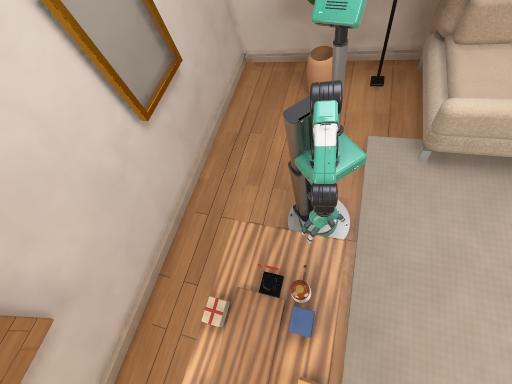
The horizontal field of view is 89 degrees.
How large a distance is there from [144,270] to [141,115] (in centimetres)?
119.2

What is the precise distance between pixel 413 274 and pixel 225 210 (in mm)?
1509

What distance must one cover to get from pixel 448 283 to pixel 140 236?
7.106 ft

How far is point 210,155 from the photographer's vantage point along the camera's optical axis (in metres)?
2.69

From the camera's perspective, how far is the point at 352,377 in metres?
1.58

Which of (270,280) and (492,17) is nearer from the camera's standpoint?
(270,280)

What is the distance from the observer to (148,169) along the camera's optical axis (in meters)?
1.97

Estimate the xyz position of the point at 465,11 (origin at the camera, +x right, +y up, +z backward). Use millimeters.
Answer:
(1471, 1267, -1836)

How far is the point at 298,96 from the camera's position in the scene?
9.237 ft

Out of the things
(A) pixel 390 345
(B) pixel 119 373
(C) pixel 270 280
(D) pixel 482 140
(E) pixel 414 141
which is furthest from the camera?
(E) pixel 414 141

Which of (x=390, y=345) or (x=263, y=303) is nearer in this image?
(x=263, y=303)

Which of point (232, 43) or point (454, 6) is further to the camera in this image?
point (232, 43)

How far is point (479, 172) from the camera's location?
1998 mm

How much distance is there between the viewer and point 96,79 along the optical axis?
4.856 feet

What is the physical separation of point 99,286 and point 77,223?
0.48m

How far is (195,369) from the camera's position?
1.15 meters

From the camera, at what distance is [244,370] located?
3.561 ft

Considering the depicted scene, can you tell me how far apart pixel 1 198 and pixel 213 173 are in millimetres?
1601

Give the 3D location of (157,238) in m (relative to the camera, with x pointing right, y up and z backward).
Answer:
(-0.822, -0.388, -2.182)

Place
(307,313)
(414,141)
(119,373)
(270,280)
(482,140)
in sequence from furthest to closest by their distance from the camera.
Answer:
(414,141) > (119,373) > (482,140) > (270,280) > (307,313)

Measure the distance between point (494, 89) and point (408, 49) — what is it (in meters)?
1.23

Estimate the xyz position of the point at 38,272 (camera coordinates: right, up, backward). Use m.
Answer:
(-1.103, -0.408, -1.326)

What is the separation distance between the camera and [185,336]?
6.285 ft
